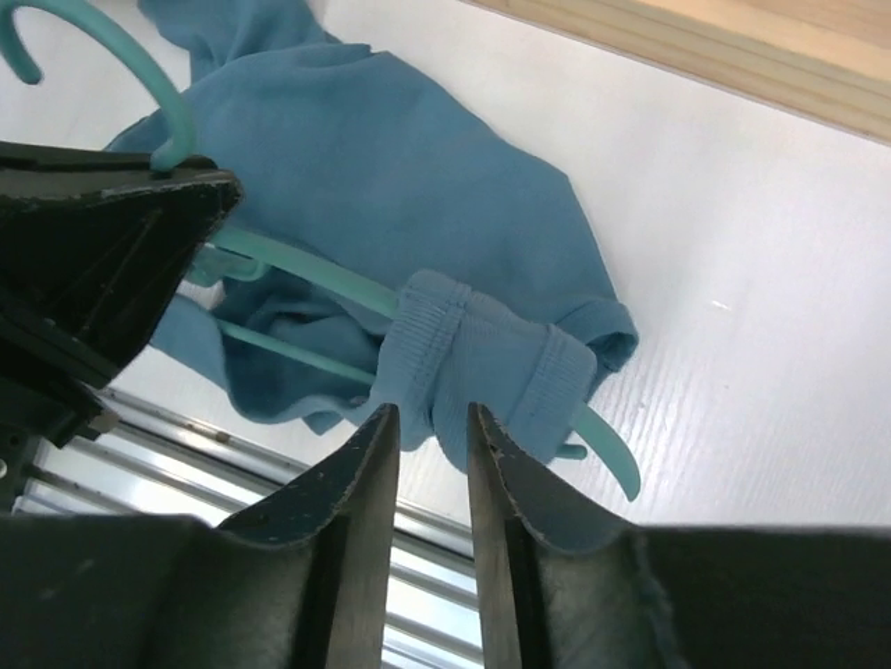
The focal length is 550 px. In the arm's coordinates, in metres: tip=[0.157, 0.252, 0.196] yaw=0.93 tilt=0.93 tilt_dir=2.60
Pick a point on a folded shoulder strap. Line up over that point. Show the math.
Folded shoulder strap: at (481, 363)
Where the gripper would land: (450, 402)
Error right in the picture ≈ 0.011 m
Error up in the picture ≈ 0.014 m
Picture right, in the arm's axes = (cos(yaw), sin(yaw)) = (cos(0.93), sin(0.93)) = (0.598, 0.802)
Picture up, in the arm's axes = (-sin(yaw), cos(yaw)) = (-0.802, 0.598)
Move = error right * picture right + error up * picture up = 0.011 * (0.598, 0.802) + 0.014 * (-0.802, 0.598) = (-0.005, 0.017) m
Goal = tip + move = (0.157, 0.252) + (-0.005, 0.017) = (0.152, 0.269) m
Distance to move = sqrt((-0.005)^2 + 0.017^2) = 0.018 m
Lined up before moving (within 0.02 m)? 0.018 < 0.02, so yes
